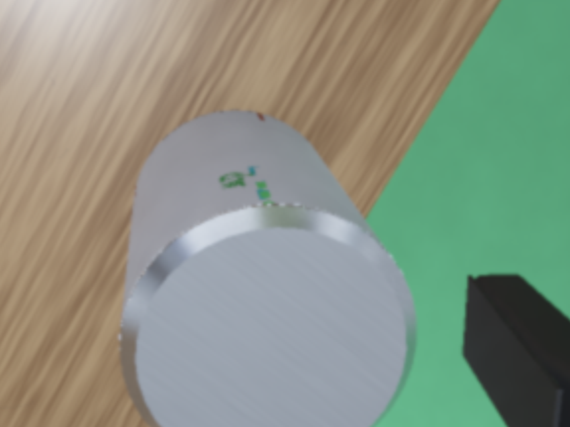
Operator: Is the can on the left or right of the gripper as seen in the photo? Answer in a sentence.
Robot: The answer is right.
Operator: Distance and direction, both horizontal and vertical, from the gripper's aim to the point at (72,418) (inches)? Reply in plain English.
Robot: 1.8 in to the left and 5.2 in down to line up with the point at (72,418).
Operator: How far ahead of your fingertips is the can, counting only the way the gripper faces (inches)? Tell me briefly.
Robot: 2.4 in forward.
